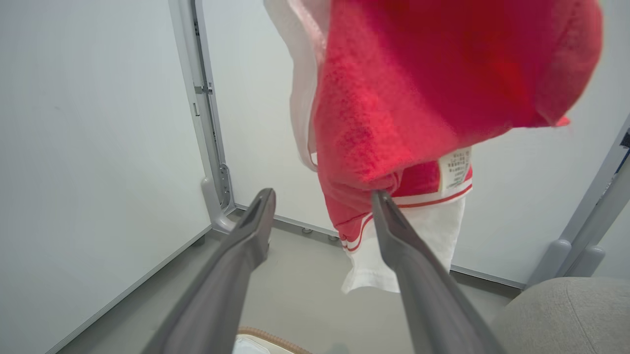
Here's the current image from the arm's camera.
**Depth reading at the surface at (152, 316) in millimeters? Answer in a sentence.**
The depth of the surface at (152, 316) is 605 mm.

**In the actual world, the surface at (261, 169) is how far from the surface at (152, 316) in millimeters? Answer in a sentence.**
Taking depth into account, the surface at (261, 169) and the surface at (152, 316) are 495 mm apart.

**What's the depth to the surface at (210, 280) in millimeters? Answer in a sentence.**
In camera coordinates, the surface at (210, 280) has a depth of 66 mm.

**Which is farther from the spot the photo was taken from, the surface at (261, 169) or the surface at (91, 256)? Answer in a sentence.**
Comparing the surface at (261, 169) with the surface at (91, 256), the object at greater depth is the surface at (261, 169).

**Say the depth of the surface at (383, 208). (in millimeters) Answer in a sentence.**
The range from the camera to the surface at (383, 208) is 94 mm.

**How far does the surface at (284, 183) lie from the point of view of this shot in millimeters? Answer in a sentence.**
The camera's distance to the surface at (284, 183) comes out to 788 mm.

